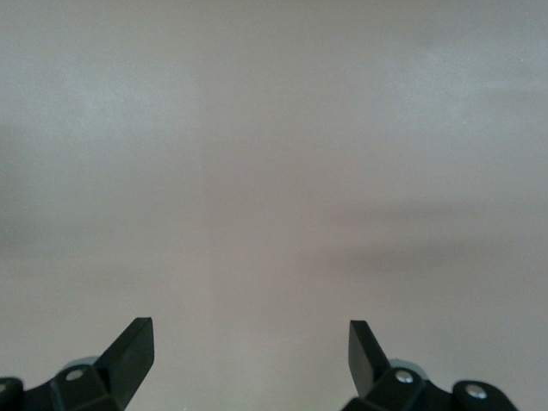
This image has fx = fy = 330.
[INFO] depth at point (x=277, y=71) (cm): 50.8
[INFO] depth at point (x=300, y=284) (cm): 56.7
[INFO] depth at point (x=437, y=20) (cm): 50.2
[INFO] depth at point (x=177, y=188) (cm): 53.3
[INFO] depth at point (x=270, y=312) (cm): 57.4
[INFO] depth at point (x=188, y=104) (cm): 51.3
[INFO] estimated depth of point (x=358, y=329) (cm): 13.6
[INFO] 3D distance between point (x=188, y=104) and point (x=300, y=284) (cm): 34.4
